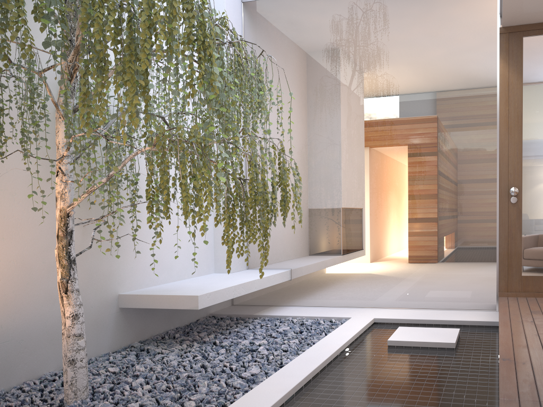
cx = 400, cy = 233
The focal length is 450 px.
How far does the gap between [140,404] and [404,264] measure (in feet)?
8.29

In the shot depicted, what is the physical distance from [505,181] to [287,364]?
2466mm

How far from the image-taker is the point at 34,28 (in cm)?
273

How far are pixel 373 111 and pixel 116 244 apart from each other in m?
2.45

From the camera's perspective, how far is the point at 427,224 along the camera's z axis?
4.27 m

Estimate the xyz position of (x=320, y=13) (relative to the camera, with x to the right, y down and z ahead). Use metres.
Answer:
(-0.80, -2.18, 4.42)

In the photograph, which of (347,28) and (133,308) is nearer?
(133,308)

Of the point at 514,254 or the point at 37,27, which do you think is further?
the point at 514,254

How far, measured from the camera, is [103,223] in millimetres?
2854

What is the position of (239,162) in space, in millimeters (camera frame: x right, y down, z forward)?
(-918, -413, 2584)

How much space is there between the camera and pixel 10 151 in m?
2.60

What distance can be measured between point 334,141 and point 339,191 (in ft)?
1.65

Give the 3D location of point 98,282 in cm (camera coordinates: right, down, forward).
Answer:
(-212, 35, 318)

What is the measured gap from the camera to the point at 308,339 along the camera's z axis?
11.4 feet

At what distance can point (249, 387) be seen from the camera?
8.25ft

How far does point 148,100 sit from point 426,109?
2820 mm

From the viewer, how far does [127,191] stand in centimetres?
342

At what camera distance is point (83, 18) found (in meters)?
1.55

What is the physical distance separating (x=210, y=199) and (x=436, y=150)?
250 centimetres

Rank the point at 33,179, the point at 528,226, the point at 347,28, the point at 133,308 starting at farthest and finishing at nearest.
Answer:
the point at 347,28 → the point at 528,226 → the point at 133,308 → the point at 33,179

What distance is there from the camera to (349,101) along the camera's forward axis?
439 centimetres

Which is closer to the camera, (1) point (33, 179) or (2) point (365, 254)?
(1) point (33, 179)

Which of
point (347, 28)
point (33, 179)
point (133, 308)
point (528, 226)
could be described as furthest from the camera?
point (347, 28)
